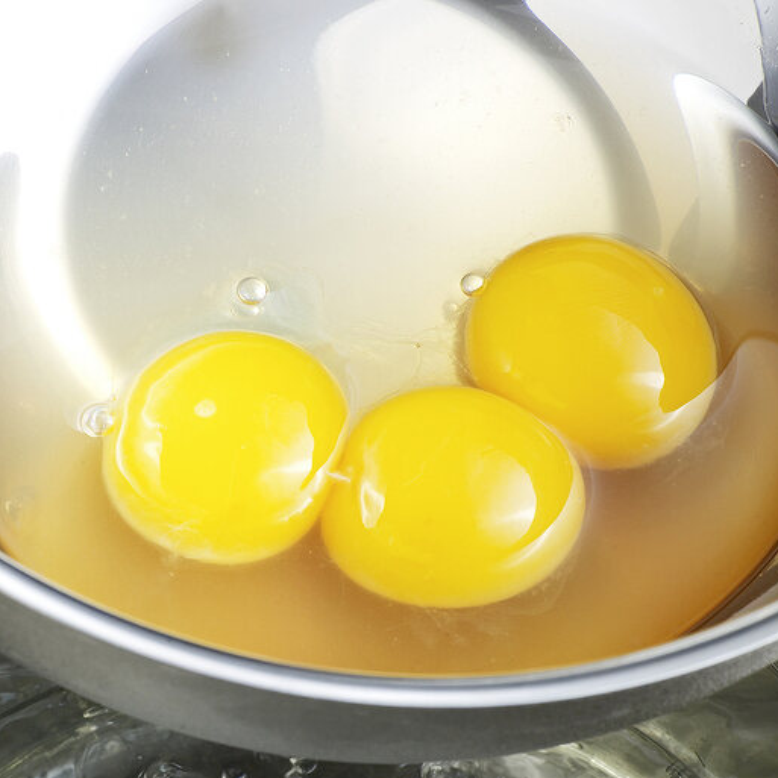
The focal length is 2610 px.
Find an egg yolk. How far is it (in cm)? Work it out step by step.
Pixel: (452, 501)
Opposite edges: (325, 511), (583, 487)
Size in the image = √((583 - 325)² + (511 - 487)²) = 259 px
Real size ≈ 4.0 cm
Distance from the camera = focal length × real size / size in the image = 2610 × 4.0 / 259 = 40.3 cm
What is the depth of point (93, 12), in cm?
42.3
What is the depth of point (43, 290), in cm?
41.0
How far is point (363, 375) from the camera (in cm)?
41.4
